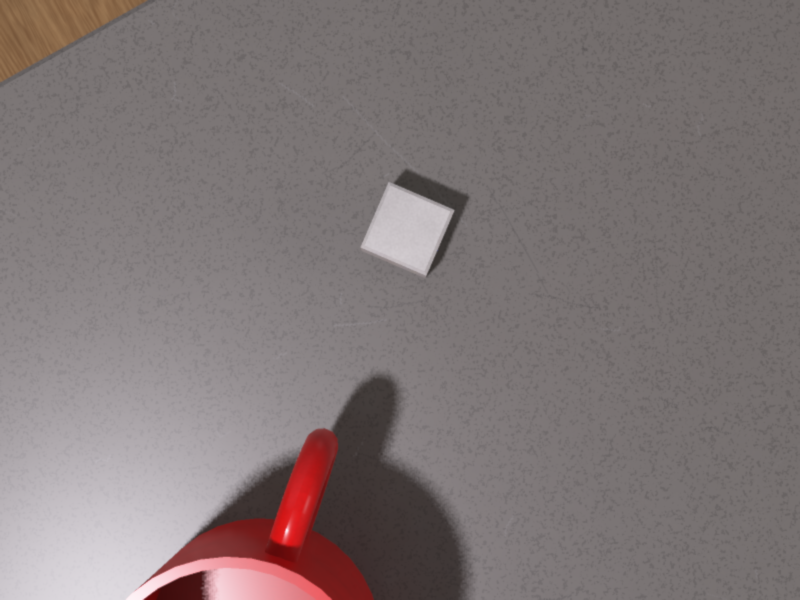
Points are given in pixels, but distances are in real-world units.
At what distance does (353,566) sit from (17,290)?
0.481 ft

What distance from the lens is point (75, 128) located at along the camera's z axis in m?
0.597

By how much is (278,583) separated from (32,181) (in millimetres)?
159

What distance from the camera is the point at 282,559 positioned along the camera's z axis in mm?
498

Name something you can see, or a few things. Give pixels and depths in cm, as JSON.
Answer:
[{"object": "mug", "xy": [275, 557], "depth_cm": 49.7}]

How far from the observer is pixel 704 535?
59.4 centimetres

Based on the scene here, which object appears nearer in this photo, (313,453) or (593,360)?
(313,453)

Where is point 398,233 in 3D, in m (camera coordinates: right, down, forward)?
(0.000, -0.022, 0.573)

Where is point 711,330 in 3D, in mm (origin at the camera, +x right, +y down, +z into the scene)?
(105, 10, 596)

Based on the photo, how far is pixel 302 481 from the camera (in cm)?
50.1

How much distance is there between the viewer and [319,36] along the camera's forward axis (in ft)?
1.963

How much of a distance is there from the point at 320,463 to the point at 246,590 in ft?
0.327

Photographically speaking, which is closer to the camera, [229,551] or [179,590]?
[229,551]

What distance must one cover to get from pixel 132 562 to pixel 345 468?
0.257 feet

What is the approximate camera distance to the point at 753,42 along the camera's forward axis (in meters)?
0.598

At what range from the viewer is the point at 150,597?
1.835 feet

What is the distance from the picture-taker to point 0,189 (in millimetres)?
597
